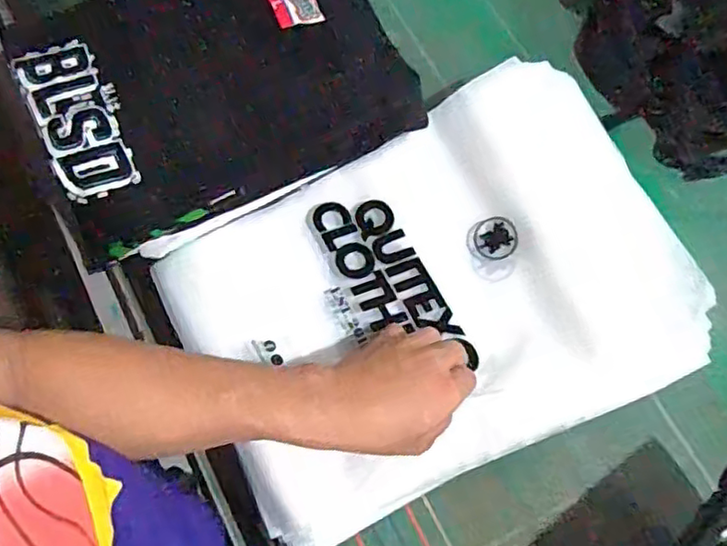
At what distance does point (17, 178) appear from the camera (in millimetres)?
494

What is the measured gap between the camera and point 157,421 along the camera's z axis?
1.332 feet

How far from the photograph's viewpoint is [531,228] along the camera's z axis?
0.543m

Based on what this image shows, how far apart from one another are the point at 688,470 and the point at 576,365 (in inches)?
5.10

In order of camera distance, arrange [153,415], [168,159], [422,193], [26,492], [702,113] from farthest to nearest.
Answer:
[702,113] > [422,193] > [168,159] > [153,415] > [26,492]

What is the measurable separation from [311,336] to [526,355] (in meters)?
0.176

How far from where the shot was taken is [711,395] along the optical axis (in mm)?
562

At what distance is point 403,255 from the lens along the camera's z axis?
1.807ft

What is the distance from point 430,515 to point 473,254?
226mm

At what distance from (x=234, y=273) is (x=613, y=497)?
0.362 metres

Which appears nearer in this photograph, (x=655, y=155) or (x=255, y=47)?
(x=255, y=47)

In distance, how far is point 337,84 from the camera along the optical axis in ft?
1.717

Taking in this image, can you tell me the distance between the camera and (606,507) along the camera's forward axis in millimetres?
530

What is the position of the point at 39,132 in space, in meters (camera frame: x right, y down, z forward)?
(-0.273, -0.118, 0.507)

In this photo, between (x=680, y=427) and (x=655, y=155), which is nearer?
(x=680, y=427)

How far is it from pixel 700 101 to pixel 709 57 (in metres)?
0.041

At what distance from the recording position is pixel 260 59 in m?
0.515

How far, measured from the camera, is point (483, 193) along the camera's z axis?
21.70 inches

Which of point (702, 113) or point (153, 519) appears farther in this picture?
point (702, 113)

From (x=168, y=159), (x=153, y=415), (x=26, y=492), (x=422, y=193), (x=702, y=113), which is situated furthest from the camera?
(x=702, y=113)

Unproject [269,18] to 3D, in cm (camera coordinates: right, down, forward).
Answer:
(-7.8, -21.4, 51.4)

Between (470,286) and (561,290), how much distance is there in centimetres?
7.2

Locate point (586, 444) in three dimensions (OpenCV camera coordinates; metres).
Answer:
(0.188, 0.145, 0.556)
